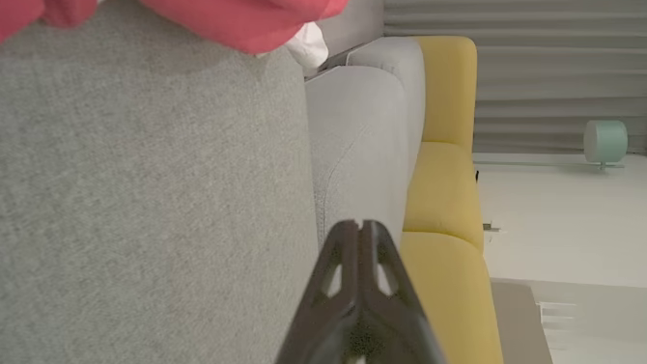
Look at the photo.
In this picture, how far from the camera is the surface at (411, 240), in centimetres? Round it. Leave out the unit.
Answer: 171
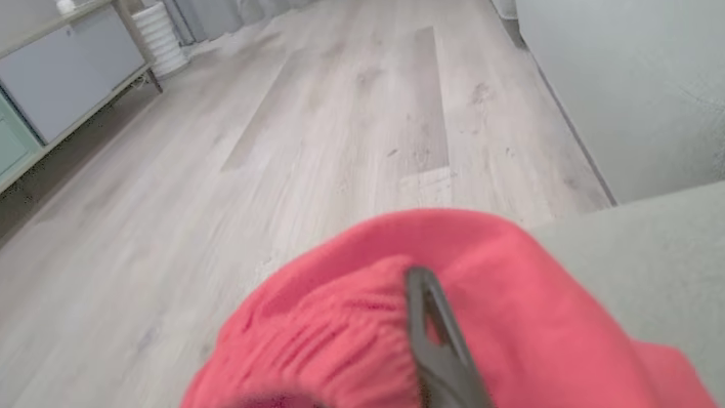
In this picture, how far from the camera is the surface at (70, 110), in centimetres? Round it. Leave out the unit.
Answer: 207
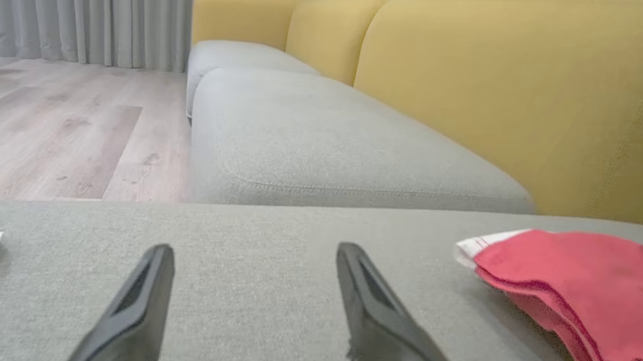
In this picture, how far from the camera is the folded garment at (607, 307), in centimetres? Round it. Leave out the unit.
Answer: 24
